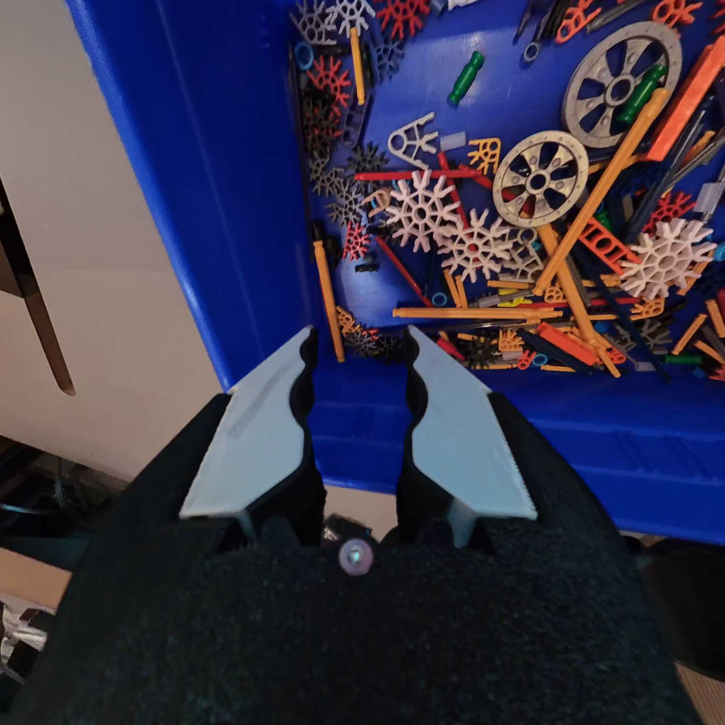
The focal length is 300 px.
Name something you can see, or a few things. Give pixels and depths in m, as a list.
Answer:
- grey spoked wheel (539, 178): 0.146 m
- blue bin (219, 188): 0.113 m
- orange rod (327, 298): 0.198 m

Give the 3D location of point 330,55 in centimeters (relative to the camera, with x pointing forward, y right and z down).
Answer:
(14.0, -1.4, -14.1)

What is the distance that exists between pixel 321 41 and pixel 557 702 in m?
0.214

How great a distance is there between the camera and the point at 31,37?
0.160 metres

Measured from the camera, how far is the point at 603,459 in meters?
0.153

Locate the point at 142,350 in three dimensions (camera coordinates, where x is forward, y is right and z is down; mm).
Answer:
(276, -200, -11)

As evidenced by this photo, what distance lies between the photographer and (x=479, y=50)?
0.427 feet

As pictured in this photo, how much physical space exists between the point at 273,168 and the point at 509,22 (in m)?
0.114

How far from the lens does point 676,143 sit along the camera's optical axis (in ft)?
0.424

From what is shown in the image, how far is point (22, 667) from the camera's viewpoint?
1.404 ft

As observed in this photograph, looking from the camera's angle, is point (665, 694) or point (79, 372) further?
point (79, 372)

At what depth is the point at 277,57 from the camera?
0.436 ft

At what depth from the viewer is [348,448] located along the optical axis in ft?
0.549

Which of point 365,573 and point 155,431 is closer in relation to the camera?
point 365,573

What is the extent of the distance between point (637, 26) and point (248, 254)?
0.176 meters

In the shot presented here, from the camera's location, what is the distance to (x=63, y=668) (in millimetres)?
43

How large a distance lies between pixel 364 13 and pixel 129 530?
7.89 inches
